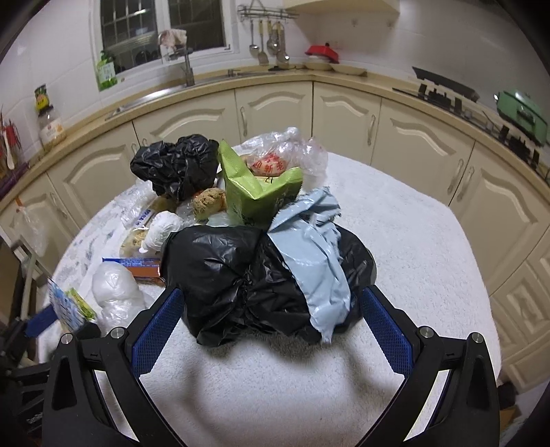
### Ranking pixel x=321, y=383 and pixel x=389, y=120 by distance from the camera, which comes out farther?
pixel x=389, y=120

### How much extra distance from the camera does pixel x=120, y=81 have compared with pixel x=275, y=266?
68.1cm

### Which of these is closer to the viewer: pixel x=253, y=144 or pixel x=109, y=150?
pixel x=253, y=144

